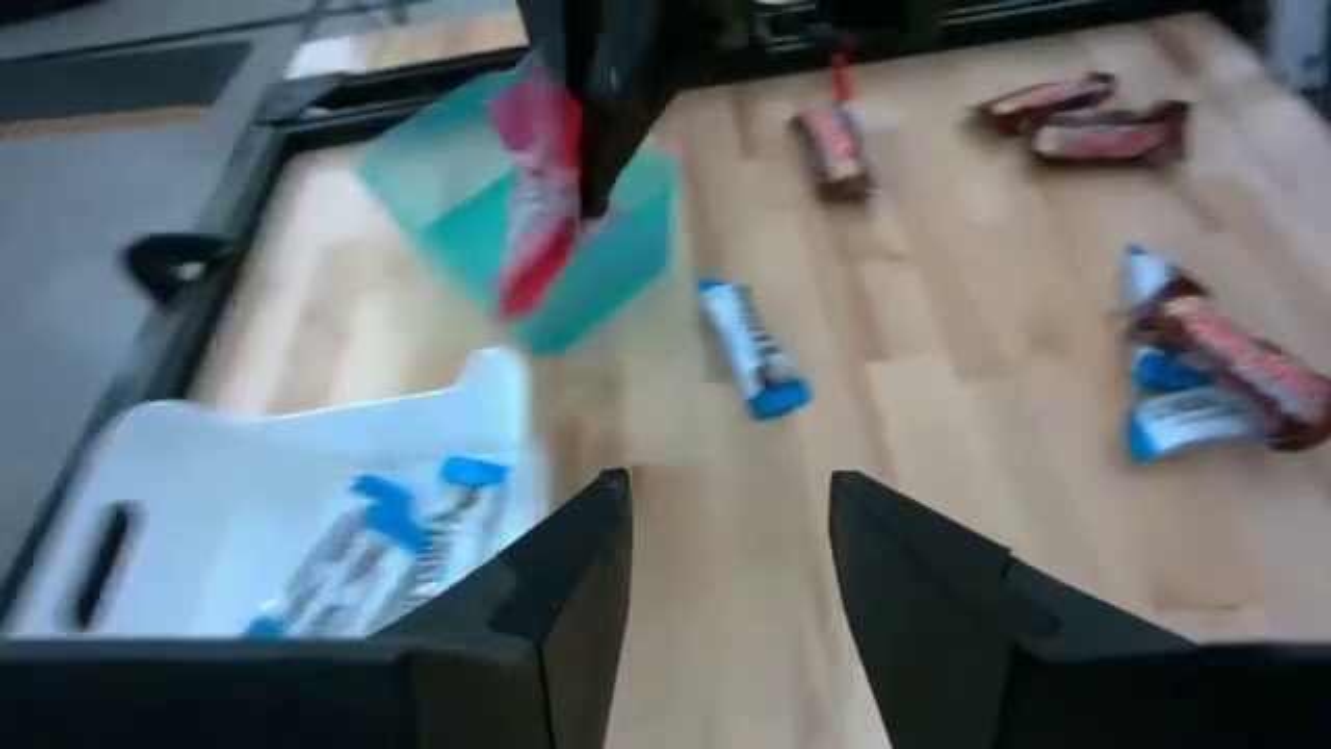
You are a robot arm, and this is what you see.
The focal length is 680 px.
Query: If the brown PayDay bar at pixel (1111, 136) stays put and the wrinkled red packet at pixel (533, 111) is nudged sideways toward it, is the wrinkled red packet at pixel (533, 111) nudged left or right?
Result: Right.
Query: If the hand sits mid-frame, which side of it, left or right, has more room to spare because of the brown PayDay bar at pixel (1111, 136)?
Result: Left.
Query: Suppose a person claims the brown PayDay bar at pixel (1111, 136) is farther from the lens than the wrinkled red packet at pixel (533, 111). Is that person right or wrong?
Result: Right.
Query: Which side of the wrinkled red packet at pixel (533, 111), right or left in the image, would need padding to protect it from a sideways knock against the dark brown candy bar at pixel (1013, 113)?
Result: Right.
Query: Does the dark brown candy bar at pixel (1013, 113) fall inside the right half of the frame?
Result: Yes.
